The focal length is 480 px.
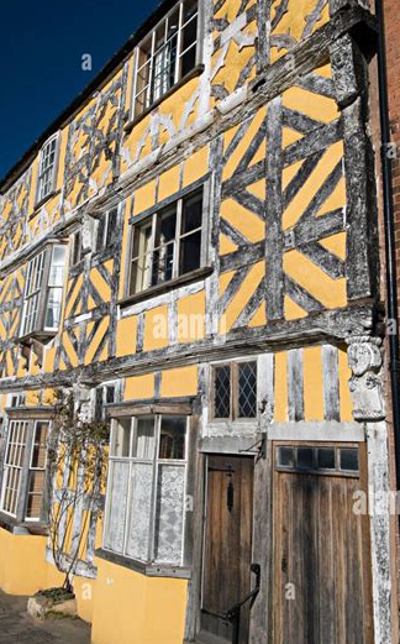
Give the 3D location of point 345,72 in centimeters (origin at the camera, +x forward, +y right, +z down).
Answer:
(520, 147, -253)

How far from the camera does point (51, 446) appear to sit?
29.5 ft

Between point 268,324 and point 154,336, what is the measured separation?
2217 millimetres

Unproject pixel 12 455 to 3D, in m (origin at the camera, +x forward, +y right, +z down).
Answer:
(9.91, -3.93, 2.81)

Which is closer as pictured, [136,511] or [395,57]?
[395,57]

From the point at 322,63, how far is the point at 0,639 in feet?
27.4

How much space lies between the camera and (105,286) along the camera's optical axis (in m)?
8.70

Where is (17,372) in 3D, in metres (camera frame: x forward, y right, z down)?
(11.21, -4.27, 1.20)

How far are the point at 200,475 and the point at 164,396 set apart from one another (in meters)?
1.29

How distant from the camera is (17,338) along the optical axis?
1086 centimetres

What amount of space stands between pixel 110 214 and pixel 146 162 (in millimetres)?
1372

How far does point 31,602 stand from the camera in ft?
24.3

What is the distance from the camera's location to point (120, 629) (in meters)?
5.78

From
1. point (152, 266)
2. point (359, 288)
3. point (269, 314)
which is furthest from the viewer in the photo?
point (152, 266)

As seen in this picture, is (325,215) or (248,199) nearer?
(325,215)

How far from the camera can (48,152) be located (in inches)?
480

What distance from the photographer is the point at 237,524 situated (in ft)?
17.5

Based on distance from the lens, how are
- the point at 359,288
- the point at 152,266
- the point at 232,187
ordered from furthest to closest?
the point at 152,266, the point at 232,187, the point at 359,288

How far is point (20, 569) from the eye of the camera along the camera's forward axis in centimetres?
839

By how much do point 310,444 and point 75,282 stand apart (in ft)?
21.3

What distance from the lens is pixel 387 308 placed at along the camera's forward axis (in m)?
4.52

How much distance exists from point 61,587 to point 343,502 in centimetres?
582
